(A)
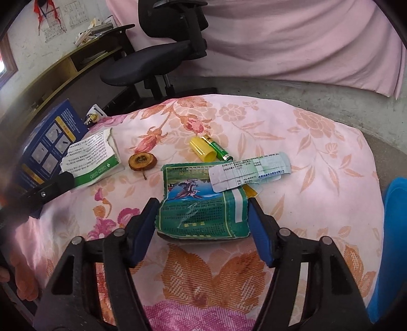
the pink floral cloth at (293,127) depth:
159 mm.
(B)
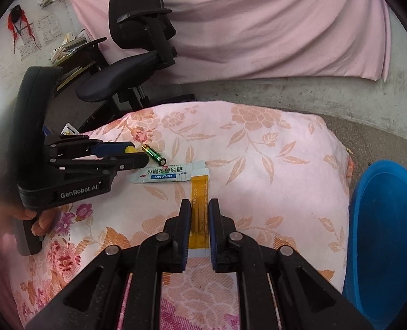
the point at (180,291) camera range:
86 mm.
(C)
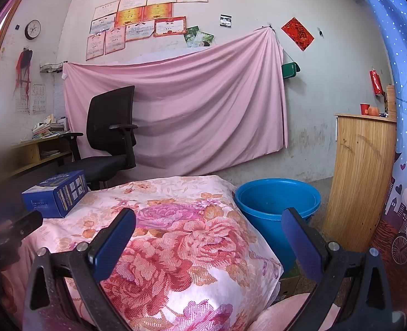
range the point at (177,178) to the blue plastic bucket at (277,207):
393 mm.
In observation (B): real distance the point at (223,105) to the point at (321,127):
140 mm.
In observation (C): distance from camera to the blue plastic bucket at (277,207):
595 mm.
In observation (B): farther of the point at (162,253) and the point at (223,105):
The point at (223,105).
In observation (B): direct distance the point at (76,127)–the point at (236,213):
1419 mm.
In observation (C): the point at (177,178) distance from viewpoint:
588 mm.
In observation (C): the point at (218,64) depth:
1163 mm.
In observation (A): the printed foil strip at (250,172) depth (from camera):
130 mm.
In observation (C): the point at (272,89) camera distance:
1226 mm.
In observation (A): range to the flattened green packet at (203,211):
104 mm.
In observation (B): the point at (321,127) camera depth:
171 mm.
